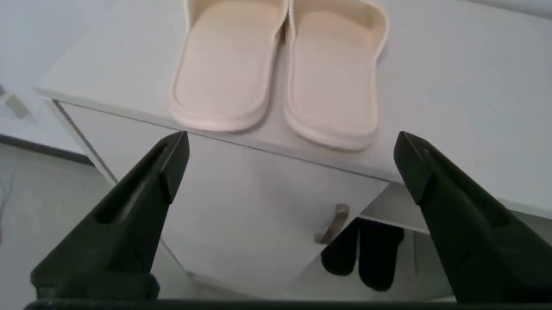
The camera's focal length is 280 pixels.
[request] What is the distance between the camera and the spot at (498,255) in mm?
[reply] around 68 mm
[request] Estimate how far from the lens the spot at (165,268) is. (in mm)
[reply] around 783 mm
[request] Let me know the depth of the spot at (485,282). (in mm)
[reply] around 72 mm
